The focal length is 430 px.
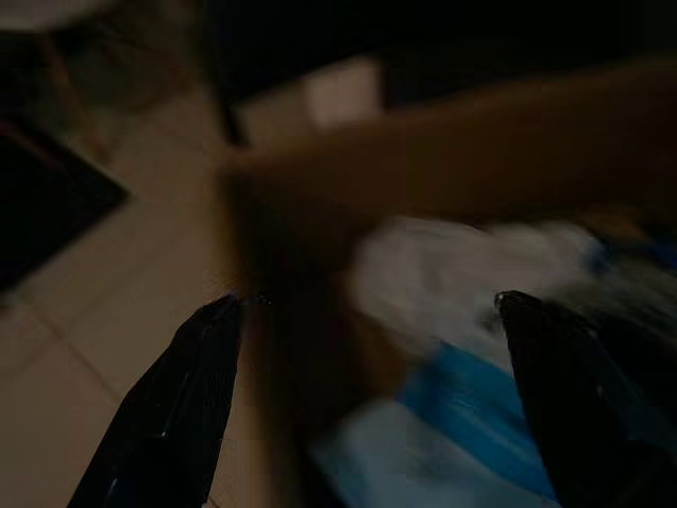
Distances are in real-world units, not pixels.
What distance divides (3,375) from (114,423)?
1.001 meters

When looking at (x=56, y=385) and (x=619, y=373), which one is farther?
(x=56, y=385)

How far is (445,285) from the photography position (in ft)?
1.209

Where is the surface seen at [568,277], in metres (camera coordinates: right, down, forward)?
(0.185, 0.021, 0.349)

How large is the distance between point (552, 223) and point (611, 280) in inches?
2.99

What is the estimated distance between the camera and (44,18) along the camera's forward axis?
87.6cm

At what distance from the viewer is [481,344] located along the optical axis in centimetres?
33.0

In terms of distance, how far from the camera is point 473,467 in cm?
28.0

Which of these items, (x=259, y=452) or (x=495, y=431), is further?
(x=495, y=431)

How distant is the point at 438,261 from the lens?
0.384m

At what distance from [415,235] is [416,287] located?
6.5 cm

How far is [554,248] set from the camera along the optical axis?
36.9 centimetres

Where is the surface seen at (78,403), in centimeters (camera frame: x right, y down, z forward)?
(-49.0, 28.2, 79.4)

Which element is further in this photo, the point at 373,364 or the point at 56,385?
the point at 56,385

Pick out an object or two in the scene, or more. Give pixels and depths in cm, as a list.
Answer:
- blue packet [465, 402]: 30.0 cm

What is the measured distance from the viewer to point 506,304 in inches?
4.27

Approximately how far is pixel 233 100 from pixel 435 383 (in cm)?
31.1

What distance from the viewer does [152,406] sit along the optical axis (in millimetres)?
69
